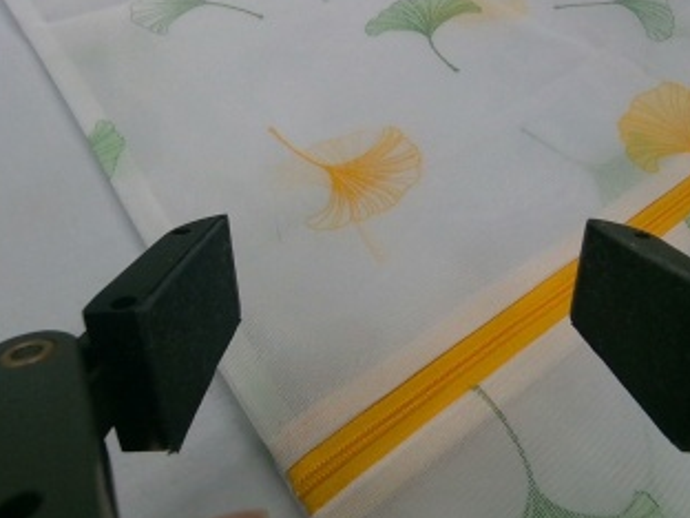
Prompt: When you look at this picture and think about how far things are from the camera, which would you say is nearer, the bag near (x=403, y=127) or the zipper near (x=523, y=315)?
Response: the zipper

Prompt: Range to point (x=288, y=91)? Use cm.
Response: approx. 19.9 centimeters

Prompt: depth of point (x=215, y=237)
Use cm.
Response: approx. 9.5 centimeters

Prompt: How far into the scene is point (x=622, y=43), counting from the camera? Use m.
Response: approx. 0.216 meters

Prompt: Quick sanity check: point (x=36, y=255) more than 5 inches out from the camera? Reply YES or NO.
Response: YES

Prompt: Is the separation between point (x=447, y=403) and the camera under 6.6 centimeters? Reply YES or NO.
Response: NO

